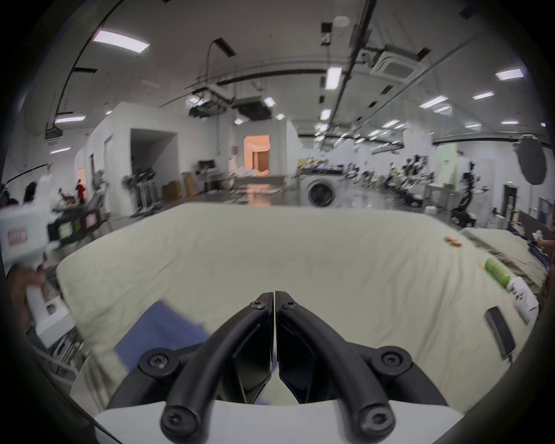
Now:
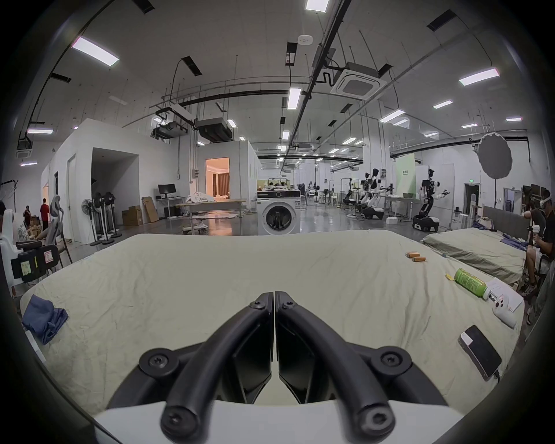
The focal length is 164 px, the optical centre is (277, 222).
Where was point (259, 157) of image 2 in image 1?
[299, 135]
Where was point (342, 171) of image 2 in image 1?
[383, 154]
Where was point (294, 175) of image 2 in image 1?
[334, 155]
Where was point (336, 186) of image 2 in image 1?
[377, 169]
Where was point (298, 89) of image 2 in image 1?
[338, 69]
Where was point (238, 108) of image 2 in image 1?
[276, 87]
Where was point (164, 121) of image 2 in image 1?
[201, 101]
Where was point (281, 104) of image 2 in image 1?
[320, 84]
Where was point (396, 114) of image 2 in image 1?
[438, 101]
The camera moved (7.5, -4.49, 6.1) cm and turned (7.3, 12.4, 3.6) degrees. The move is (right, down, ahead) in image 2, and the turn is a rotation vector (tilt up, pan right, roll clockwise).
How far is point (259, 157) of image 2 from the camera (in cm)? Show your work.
Match in image 1: (299, 135)
Lens distortion: too large to triangulate
Depth ≈ 806.4 cm
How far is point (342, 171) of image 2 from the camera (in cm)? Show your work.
Match in image 1: (383, 154)
Lens distortion: too large to triangulate
Depth ≈ 782.5 cm
